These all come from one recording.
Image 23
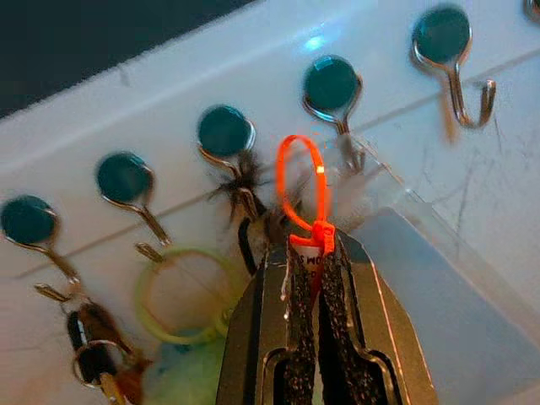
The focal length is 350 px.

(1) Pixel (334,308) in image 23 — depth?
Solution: 76 millimeters
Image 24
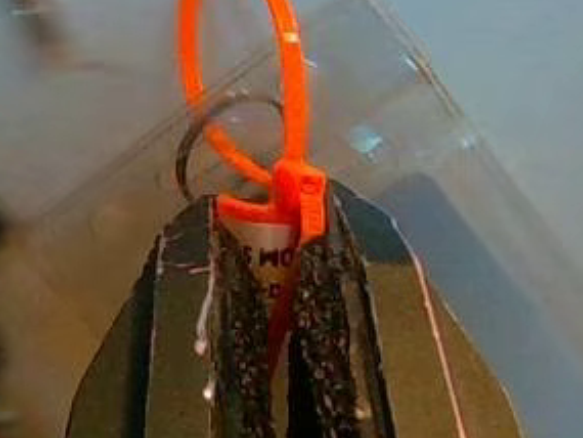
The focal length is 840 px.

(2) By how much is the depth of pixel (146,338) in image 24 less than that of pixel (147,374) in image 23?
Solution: 67 millimeters
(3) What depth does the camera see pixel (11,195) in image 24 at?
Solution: 127 millimeters
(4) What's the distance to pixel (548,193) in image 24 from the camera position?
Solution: 150 millimeters
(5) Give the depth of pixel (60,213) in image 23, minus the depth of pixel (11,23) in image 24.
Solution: 27 millimeters
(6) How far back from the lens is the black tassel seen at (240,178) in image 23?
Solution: 139 millimeters
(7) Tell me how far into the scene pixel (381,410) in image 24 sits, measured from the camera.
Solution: 76 millimeters
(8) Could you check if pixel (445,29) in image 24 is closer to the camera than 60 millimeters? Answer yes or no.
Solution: no
